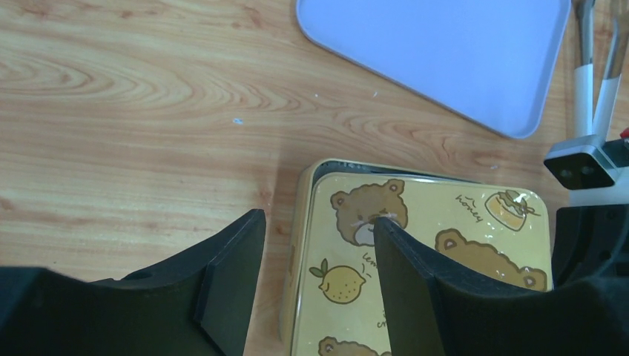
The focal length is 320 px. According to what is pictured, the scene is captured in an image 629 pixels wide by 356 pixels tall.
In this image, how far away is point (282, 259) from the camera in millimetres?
308

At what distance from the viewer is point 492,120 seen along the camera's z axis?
0.37 metres

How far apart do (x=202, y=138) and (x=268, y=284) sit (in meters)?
0.15

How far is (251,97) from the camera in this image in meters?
0.31

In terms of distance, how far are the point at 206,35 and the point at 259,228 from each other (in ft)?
0.80

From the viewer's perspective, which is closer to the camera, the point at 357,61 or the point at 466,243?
the point at 466,243

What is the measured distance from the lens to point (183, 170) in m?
0.29

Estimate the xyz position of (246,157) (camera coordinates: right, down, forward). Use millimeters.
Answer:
(-70, -23, 306)

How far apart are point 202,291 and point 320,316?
0.19 m

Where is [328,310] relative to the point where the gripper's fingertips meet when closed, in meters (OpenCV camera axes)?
(0.007, 0.081, 0.097)

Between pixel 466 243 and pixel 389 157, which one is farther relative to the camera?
pixel 389 157

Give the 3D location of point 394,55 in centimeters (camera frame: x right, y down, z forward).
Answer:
(8.0, -13.6, 34.5)

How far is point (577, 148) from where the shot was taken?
262mm

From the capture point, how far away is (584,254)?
0.813ft

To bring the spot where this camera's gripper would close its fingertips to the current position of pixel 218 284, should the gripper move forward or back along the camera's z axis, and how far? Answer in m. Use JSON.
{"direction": "back", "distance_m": 0.065}

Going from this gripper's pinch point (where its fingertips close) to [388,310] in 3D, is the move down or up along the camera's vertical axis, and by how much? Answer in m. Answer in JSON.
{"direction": "down", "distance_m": 0.028}

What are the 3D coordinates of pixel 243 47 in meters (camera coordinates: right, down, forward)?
(-0.075, -0.130, 0.311)

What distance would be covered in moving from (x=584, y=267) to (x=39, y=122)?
1.489ft

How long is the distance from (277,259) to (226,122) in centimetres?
13.9

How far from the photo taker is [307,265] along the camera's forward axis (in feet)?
0.82

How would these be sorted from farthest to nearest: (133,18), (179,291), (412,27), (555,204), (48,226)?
(555,204), (412,27), (133,18), (48,226), (179,291)

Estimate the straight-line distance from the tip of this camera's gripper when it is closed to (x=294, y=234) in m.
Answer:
0.14

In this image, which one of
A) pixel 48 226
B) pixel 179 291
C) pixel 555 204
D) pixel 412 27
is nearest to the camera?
pixel 179 291

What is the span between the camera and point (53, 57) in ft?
0.89

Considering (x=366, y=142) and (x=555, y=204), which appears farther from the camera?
(x=555, y=204)

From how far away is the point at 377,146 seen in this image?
33.8 centimetres

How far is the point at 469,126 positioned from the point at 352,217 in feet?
0.67
